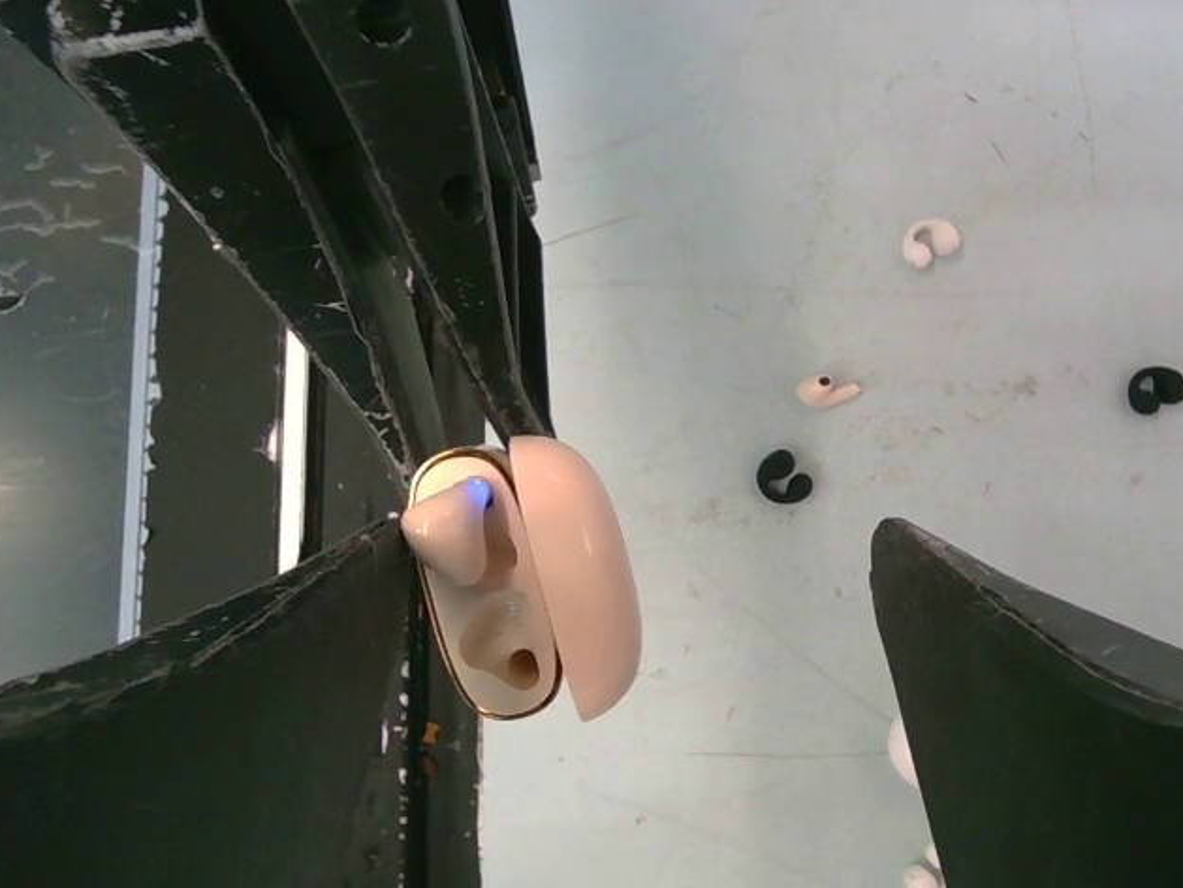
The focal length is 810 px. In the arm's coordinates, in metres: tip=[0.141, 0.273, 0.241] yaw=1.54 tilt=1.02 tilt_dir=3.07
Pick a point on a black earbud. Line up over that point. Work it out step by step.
Black earbud: at (775, 469)
Spot straight below the gripper: (636, 534)
Offset right in the image ≈ 0.078 m
Offset up in the image ≈ 0.033 m
Image right, in the arm's axes = (cos(yaw), sin(yaw)) = (cos(1.54), sin(1.54)) = (0.031, 1.000)
Image up, in the arm's axes = (-sin(yaw), cos(yaw)) = (-1.000, 0.031)
Move = offset right × image right + offset up × image up = 0.078 × (0.031, 1.000) + 0.033 × (-1.000, 0.031) = (-0.031, 0.079) m
New position = tip + move = (0.141, 0.273) + (-0.031, 0.079) = (0.110, 0.352) m
Length of the move = √((-0.031)² + 0.079²) = 0.085 m
Already lined up (within 0.02 m)? 0.085 ≥ 0.02, so no
